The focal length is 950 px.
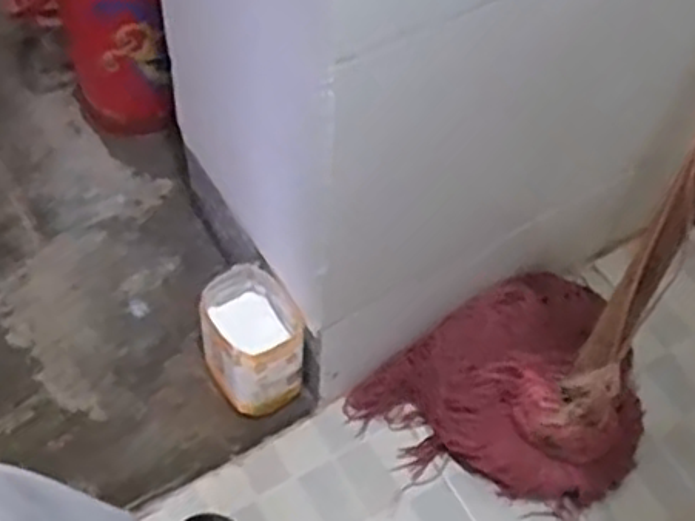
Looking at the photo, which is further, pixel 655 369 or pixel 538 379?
pixel 655 369

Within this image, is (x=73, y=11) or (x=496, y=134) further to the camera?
(x=73, y=11)

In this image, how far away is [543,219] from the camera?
931 mm

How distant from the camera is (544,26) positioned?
69.5 cm

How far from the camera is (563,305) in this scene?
98.7 centimetres

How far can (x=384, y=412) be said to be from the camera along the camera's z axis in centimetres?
98.1

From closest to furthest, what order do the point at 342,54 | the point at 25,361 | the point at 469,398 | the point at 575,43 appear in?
the point at 342,54 → the point at 575,43 → the point at 469,398 → the point at 25,361

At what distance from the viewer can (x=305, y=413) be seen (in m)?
0.978

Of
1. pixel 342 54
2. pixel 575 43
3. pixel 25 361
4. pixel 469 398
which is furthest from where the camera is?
pixel 25 361

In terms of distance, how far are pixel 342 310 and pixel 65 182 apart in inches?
19.13

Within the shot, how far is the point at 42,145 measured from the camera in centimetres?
112.3

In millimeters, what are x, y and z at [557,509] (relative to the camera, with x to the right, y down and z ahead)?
(207, 246, 935)

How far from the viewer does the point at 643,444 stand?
3.160 ft

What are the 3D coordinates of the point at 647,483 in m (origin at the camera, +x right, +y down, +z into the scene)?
(0.300, 0.222, 0.943)

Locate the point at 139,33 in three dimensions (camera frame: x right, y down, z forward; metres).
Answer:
(-0.228, -0.249, 1.041)

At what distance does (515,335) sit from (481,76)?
0.351 meters

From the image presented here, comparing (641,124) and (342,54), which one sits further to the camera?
(641,124)

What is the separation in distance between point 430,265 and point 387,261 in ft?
0.234

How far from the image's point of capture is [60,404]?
968 millimetres

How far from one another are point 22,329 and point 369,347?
1.254ft

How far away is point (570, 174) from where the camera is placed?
0.885 m

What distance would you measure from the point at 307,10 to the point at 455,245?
0.331 metres

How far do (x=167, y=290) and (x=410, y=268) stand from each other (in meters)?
0.341
